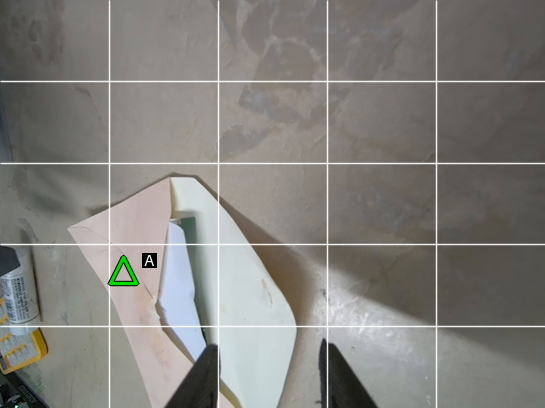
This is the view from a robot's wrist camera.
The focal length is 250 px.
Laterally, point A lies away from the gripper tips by 113 millimeters to the left.
